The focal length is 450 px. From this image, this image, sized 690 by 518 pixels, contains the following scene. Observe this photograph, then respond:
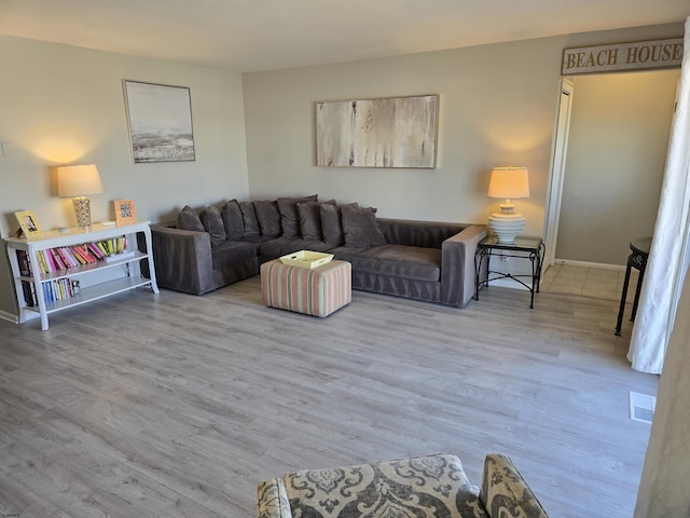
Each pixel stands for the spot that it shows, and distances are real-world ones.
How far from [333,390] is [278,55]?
3.85m

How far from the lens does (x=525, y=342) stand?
3562 mm

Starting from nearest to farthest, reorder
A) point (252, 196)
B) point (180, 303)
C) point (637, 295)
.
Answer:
point (637, 295) < point (180, 303) < point (252, 196)

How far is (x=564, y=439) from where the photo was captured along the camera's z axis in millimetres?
2396

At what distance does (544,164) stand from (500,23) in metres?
1.48

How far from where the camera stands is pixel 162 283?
4992 millimetres

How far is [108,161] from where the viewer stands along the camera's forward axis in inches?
188

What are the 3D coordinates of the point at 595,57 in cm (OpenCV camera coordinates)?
(230, -184, 410)

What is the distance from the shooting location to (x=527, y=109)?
4.53 meters

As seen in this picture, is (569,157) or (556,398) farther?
(569,157)

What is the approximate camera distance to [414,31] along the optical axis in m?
4.00

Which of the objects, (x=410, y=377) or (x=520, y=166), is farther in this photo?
(x=520, y=166)

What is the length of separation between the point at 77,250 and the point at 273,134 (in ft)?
9.67

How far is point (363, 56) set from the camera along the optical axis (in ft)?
16.8

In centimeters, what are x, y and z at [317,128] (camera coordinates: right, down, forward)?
(-35, -167, 576)

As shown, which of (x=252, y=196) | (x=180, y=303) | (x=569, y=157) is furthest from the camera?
(x=252, y=196)

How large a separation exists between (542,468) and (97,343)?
333 centimetres

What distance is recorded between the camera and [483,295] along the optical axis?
4.72m

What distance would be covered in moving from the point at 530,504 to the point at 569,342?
273cm

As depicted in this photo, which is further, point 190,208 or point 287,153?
point 287,153

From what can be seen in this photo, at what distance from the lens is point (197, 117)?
571 cm

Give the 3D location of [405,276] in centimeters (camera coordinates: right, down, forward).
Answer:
(61, 18, 450)

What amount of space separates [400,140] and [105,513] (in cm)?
443
